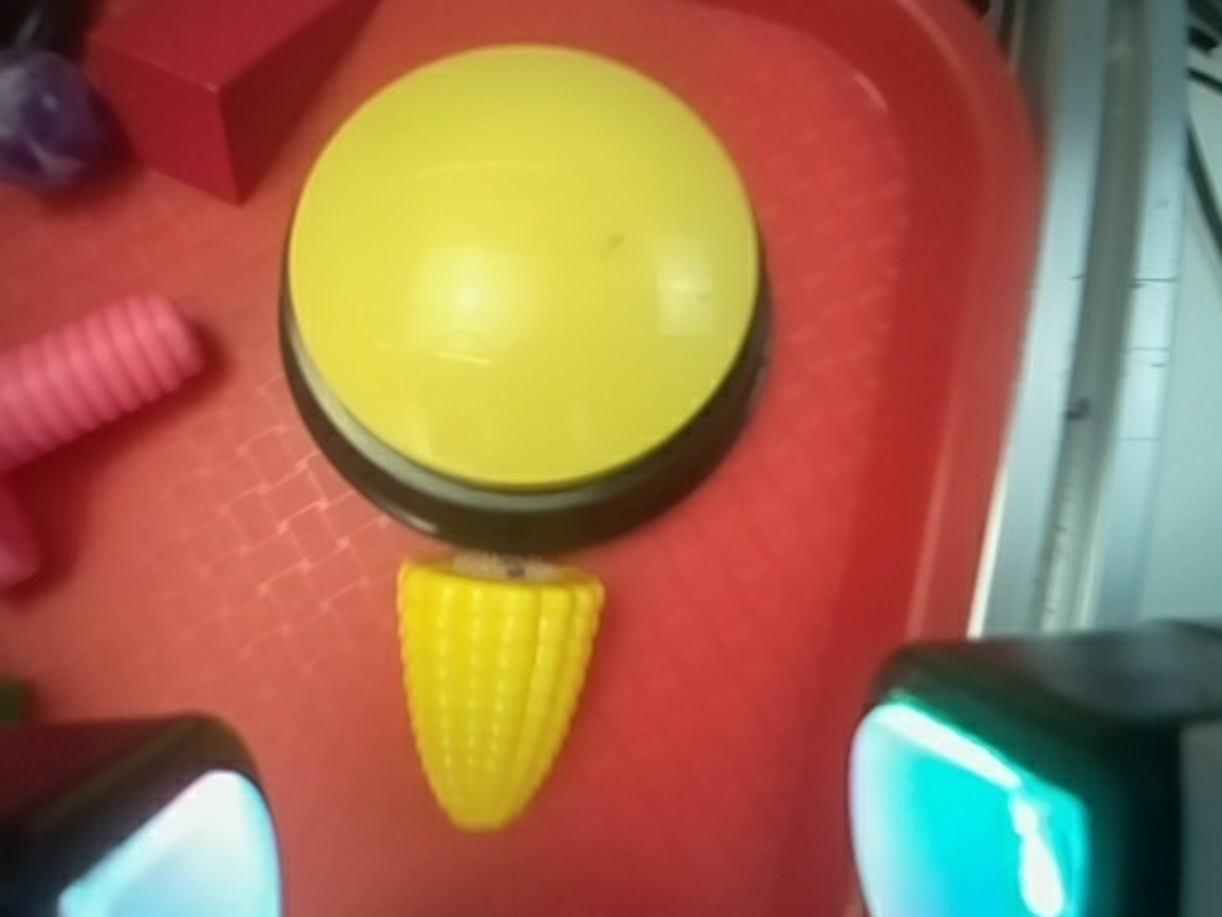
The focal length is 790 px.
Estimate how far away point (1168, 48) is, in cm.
14.9
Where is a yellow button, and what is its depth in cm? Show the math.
Position in the image: (522, 260)
Edge pixels: (316, 163), (728, 368)
Size in pixels = √((728 − 316)² + (368 − 163)²) = 460 px
Physical size ≈ 6.9 cm
Distance = focal length × physical size ÷ size in pixels = 790 × 6.9 ÷ 460 = 11.8 cm
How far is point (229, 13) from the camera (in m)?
0.144
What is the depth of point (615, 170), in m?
0.116
